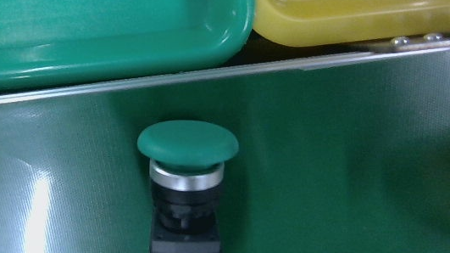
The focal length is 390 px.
To land on the green-capped button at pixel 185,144, should the green tray at pixel 25,4 move up or down on screen?
Down.

Horizontally in the photo, is the path from the green-capped button to the green tray at pixel 25,4 to the right or to the left?
Left.

